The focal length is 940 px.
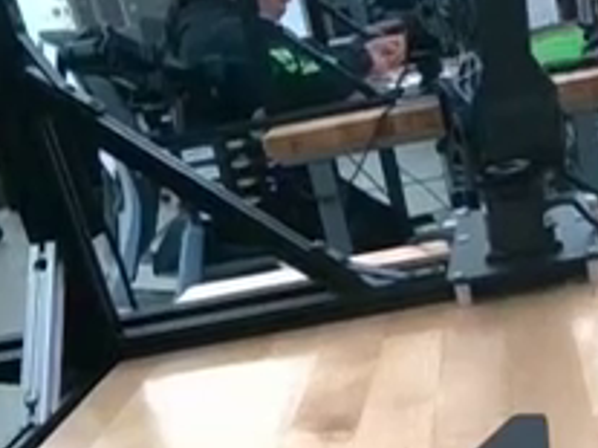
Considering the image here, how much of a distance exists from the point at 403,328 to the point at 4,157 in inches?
11.97

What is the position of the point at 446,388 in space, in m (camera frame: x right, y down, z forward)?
(0.095, 0.107, 0.602)

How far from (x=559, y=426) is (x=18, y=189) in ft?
1.39

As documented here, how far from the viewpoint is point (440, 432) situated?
21.43 inches

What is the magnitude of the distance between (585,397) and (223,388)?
0.27m

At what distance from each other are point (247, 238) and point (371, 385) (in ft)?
0.64

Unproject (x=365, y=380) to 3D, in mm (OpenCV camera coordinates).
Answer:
(46, 108, 652)

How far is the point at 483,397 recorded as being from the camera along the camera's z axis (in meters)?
0.58

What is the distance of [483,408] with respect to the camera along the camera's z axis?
1.833 ft

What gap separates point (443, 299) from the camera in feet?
2.49

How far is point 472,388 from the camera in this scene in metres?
0.59

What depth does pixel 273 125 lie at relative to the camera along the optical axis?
5.664 ft

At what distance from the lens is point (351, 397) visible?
0.63m

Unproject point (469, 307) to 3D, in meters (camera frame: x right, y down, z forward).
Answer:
(0.135, 0.066, 0.741)

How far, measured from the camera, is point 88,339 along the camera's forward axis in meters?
0.76

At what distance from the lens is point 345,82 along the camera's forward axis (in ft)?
5.83
